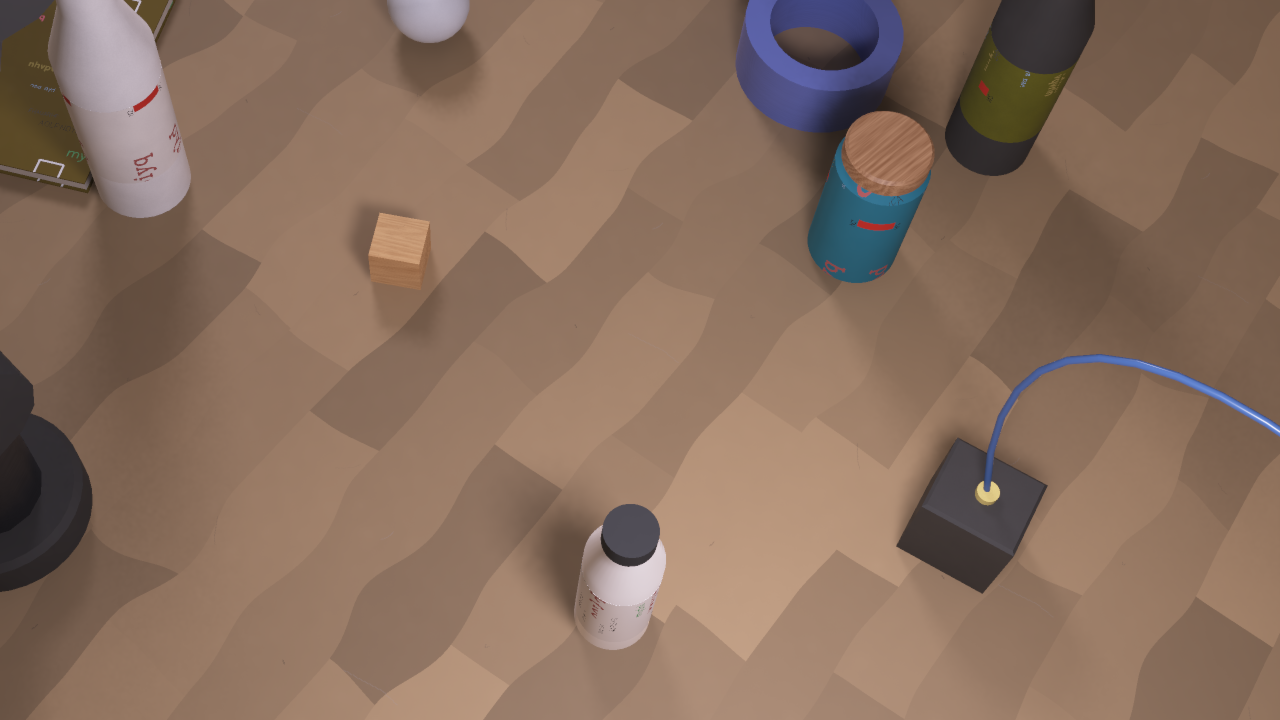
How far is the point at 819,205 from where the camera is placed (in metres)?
1.043

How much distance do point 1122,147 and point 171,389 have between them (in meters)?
0.670

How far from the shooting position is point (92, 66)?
3.006ft

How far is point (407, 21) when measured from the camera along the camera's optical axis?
1096 millimetres

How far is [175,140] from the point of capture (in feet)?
3.326

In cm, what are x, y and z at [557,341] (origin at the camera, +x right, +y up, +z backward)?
(-5.3, 1.2, -103.4)

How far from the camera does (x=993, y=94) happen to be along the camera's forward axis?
1056 millimetres

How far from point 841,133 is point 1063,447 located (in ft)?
0.881

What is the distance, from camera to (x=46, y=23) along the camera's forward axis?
1.098 meters

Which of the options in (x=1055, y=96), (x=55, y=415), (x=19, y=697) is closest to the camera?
(x=19, y=697)

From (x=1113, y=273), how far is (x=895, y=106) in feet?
0.627

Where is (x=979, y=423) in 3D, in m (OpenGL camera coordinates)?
(0.217, -0.041, -1.035)

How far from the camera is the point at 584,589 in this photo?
88.8cm

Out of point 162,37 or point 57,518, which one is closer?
point 57,518

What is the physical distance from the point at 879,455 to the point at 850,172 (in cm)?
17.9

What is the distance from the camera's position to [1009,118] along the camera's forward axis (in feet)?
3.499

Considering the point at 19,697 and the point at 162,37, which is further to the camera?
the point at 162,37
